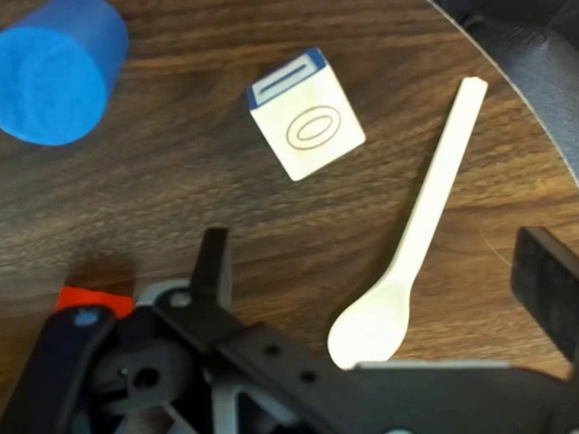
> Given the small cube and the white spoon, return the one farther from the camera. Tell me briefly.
The white spoon sits farther back.
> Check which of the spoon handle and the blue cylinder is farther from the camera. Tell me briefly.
The spoon handle, I'd say.
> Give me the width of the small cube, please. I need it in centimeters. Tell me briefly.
Approximately 2.9 centimeters.
